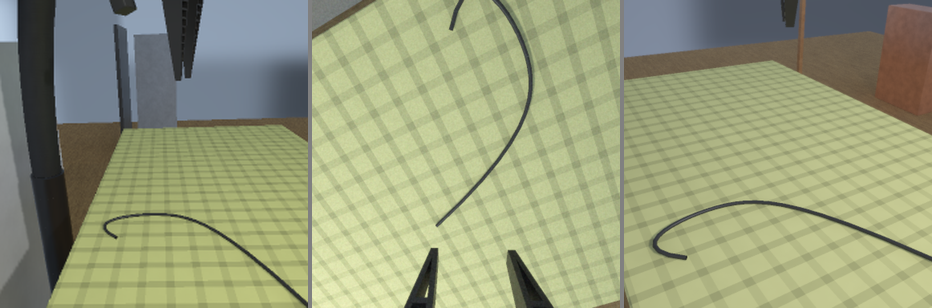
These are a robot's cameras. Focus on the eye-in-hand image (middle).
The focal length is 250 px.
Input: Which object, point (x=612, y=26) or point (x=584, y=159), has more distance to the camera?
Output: point (x=584, y=159)
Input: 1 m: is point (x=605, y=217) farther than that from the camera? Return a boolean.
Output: false
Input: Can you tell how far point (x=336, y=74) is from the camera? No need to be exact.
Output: 0.36 m
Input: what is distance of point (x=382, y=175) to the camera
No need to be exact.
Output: 0.42 m
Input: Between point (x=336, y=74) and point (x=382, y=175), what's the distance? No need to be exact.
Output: 0.18 m
